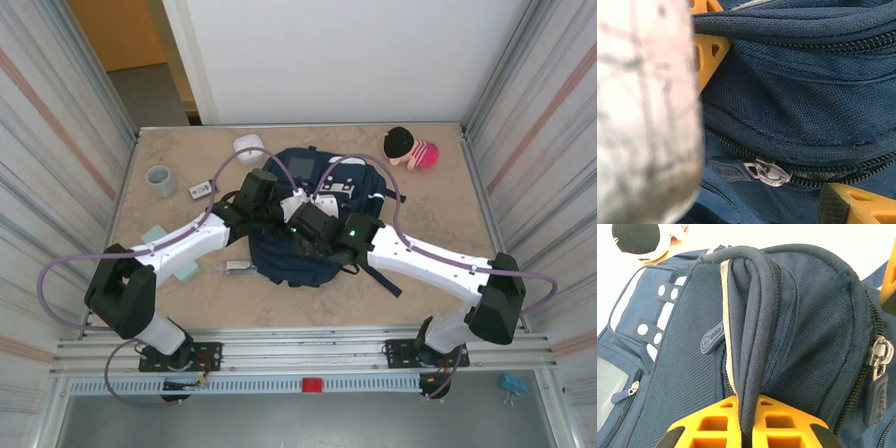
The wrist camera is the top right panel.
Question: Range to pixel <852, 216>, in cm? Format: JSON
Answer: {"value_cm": 7.6}

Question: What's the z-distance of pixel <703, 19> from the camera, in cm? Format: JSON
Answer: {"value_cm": 9.2}

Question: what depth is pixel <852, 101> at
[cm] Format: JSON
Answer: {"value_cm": 9.5}

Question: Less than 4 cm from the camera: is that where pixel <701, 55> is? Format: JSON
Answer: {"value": false}

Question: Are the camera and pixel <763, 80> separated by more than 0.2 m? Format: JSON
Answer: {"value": false}

